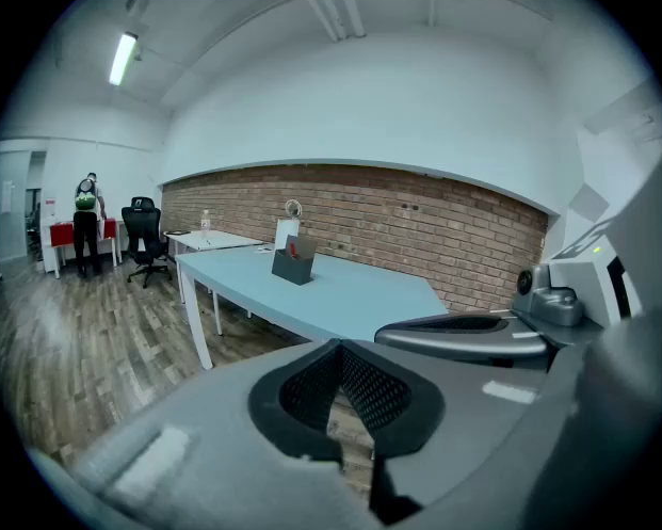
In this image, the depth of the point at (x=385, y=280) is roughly 29.8 inches.
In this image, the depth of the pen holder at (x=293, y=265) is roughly 22.3 inches.
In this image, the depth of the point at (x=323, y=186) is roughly 42.7 inches.
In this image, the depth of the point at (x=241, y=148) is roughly 44.9 inches.
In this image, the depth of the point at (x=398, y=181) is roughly 35.8 inches.
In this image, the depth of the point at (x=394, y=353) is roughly 3.2 inches.
